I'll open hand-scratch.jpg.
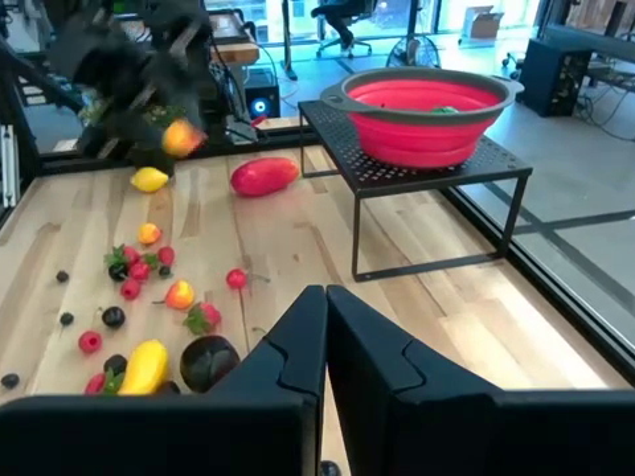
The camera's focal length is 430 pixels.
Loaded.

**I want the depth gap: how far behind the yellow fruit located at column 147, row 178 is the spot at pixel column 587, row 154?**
My estimate is 208cm.

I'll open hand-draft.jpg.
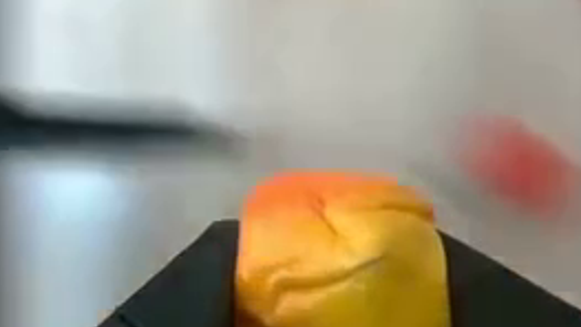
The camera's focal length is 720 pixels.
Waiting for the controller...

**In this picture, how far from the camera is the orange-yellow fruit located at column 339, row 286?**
Estimated at 8cm.

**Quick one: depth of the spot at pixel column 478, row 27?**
It's roughly 26cm from the lens.

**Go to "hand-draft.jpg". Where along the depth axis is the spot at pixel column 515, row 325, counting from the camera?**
7cm or so.

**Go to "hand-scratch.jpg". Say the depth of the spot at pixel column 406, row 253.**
Close to 60cm.

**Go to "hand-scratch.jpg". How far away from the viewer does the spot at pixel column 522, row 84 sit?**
340cm.

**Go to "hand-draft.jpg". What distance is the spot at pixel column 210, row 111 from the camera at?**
Its depth is about 34cm.

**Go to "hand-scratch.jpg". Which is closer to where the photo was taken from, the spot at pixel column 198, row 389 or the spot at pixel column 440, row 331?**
The spot at pixel column 198, row 389, by the look of it.

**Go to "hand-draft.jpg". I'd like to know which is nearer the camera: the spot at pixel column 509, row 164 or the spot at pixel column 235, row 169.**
The spot at pixel column 509, row 164 is nearer the lens.

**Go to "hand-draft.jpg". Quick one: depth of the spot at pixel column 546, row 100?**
About 24cm.

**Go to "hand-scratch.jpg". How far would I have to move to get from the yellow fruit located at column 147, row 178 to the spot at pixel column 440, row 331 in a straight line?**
Roughly 54cm in a straight line.

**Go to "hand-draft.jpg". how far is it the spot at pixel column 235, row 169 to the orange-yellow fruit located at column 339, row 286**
It's about 25cm.

